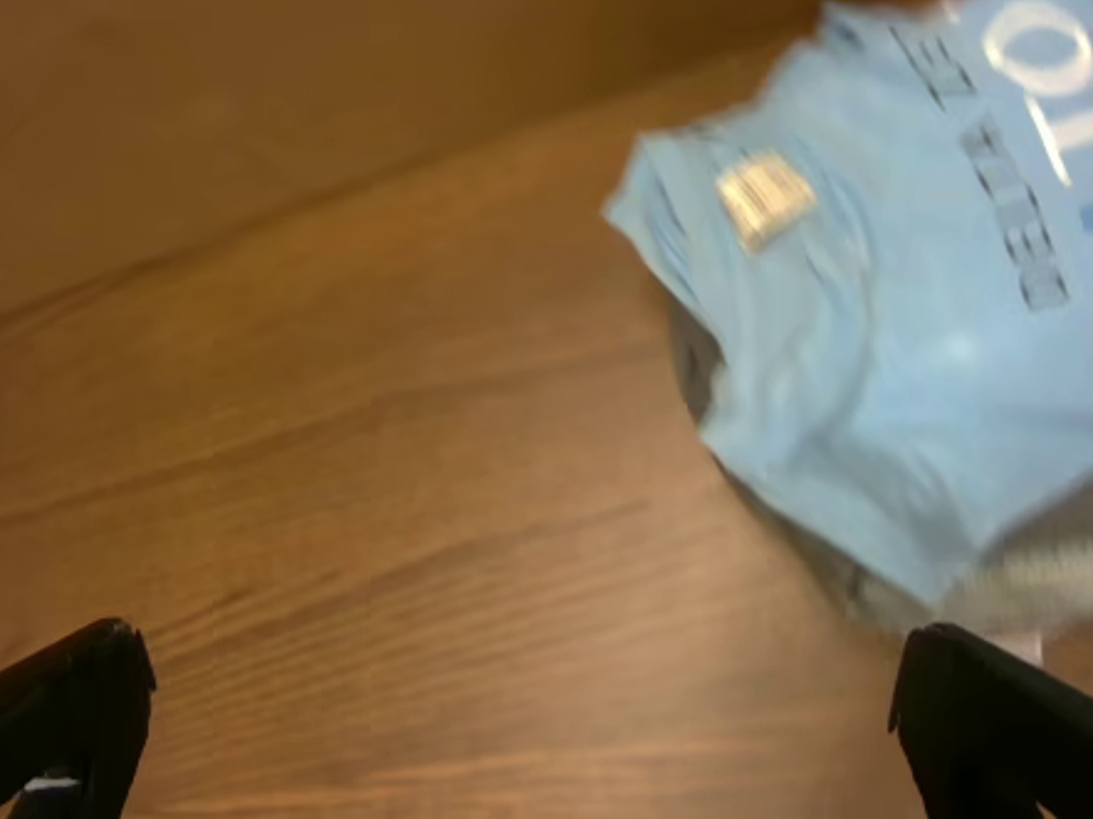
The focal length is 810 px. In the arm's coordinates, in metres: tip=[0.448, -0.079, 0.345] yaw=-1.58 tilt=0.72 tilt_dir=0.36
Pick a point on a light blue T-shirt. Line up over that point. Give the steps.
Light blue T-shirt: at (950, 233)
Going straight down, the gripper lands at: (726, 590)
Offset right in the picture ~ 0.100 m
Offset up in the picture ~ 0.137 m
Picture right, in the arm's axes = (cos(yaw), sin(yaw)) = (cos(-1.58), sin(-1.58)) = (-0.009, -1.000)
Picture up, in the arm's axes = (-sin(yaw), cos(yaw)) = (1.000, -0.009)
Move = offset right * picture right + offset up * picture up = 0.100 * (-0.009, -1.000) + 0.137 * (1.000, -0.009) = (0.136, -0.101) m
Goal = tip + move = (0.448, -0.079) + (0.136, -0.101) = (0.584, -0.180) m
Length of the move = sqrt(0.136**2 + (-0.101)**2) = 0.169 m
Lined up before moving (within 0.02 m)? 0.169 >= 0.02, so no
